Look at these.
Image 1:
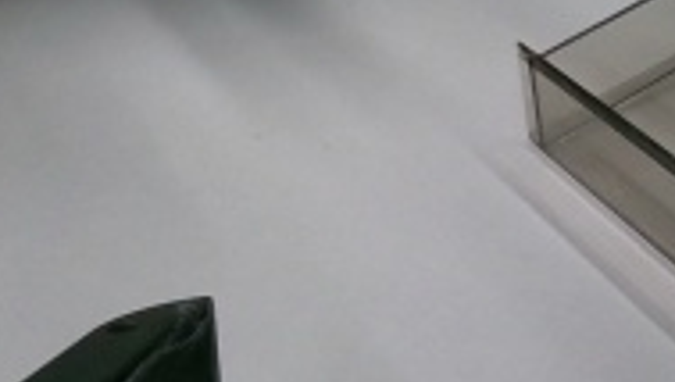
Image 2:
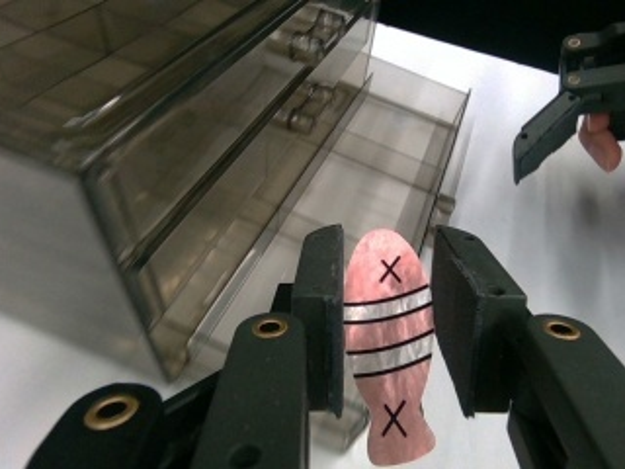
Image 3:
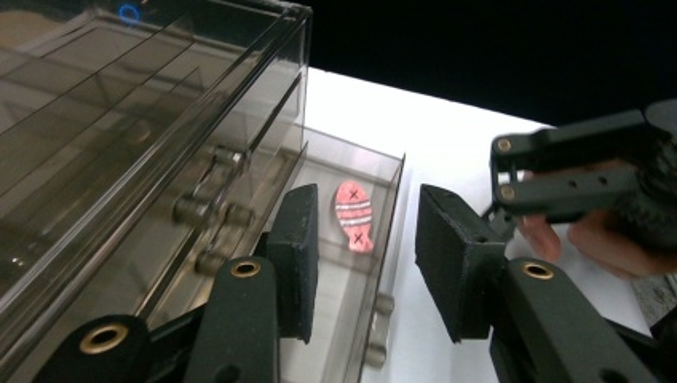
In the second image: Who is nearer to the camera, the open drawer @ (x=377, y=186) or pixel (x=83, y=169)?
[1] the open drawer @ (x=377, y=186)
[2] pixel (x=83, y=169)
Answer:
[2]
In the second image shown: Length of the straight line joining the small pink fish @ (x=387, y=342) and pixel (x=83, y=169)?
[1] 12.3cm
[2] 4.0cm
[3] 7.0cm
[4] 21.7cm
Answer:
[3]
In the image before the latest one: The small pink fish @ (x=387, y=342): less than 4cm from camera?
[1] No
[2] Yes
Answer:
[1]
